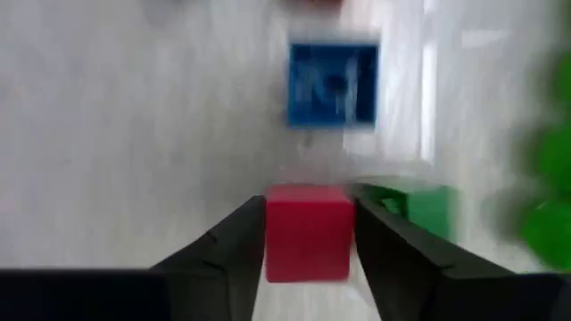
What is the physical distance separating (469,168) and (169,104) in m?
0.127

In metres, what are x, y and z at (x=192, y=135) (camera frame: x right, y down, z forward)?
(-0.040, -0.011, 0.123)

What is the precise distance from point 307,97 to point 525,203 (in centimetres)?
10.2

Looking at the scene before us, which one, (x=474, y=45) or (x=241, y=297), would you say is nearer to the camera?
(x=241, y=297)

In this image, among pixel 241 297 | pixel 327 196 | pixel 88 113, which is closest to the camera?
pixel 241 297

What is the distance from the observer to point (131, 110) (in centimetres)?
12.3

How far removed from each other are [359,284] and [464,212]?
5.4 centimetres

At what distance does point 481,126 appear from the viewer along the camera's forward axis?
0.115m

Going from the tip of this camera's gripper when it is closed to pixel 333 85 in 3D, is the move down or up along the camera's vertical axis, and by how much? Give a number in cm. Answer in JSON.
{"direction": "up", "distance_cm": 4.4}

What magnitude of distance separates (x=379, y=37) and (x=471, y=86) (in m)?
0.041

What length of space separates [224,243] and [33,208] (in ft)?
0.401

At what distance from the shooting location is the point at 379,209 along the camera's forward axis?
3.63 inches

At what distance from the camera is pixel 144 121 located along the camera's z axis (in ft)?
0.405

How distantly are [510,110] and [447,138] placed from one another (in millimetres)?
26

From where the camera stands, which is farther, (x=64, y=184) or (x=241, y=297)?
(x=64, y=184)

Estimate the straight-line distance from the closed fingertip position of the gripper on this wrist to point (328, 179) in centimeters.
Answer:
1.8

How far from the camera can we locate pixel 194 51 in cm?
11.8

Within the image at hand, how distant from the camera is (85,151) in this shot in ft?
0.417

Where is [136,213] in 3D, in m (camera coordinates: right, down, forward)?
(-0.068, 0.024, 0.130)

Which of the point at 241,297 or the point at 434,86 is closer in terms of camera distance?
the point at 241,297

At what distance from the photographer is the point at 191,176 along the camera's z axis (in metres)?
0.126

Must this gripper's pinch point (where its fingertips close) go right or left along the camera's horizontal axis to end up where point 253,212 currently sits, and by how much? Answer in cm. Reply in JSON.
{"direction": "left", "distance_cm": 2.0}

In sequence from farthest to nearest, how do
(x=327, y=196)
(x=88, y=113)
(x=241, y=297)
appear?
(x=88, y=113) → (x=327, y=196) → (x=241, y=297)

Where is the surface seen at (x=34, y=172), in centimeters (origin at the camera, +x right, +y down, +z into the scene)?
(-11.5, 0.5, 13.0)

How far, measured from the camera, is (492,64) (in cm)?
11.1

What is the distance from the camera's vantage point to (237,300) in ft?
0.220

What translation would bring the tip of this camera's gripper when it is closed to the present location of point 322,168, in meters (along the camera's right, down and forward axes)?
(0.005, -0.016, 0.012)
